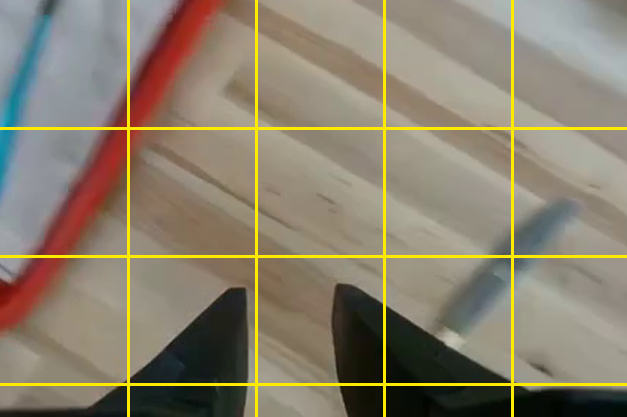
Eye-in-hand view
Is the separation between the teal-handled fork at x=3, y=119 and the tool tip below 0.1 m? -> no
